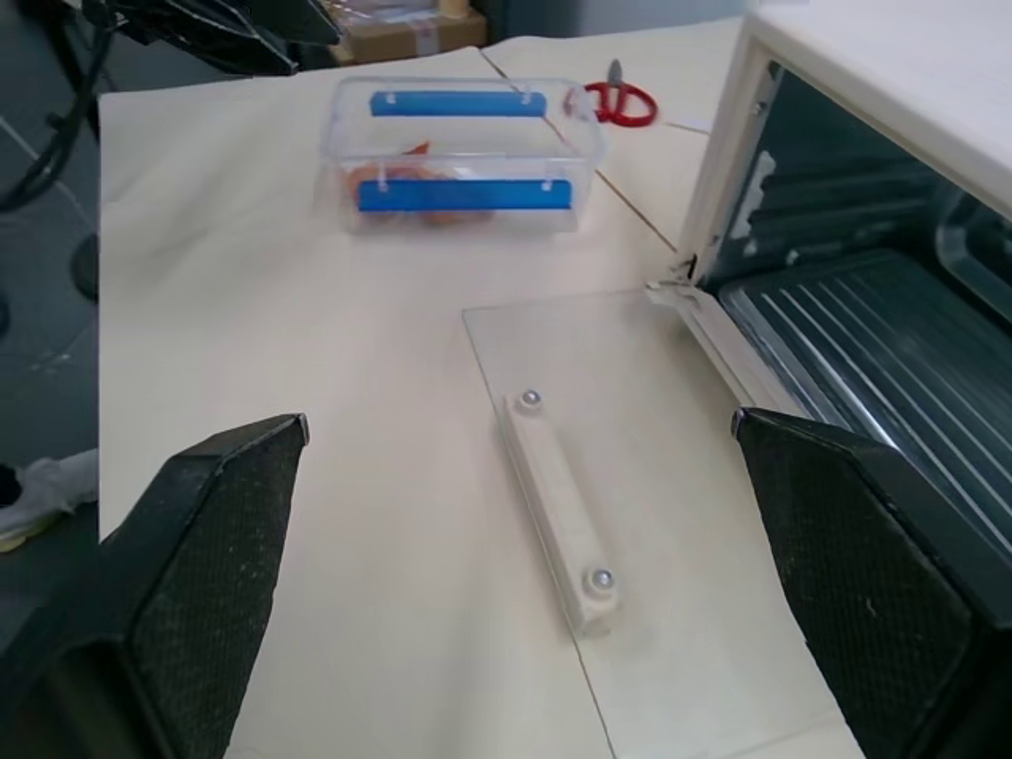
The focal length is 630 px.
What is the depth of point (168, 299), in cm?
41.1
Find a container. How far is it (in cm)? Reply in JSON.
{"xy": [437, 173], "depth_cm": 41.3}
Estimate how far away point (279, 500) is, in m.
0.09
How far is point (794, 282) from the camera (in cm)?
37.6
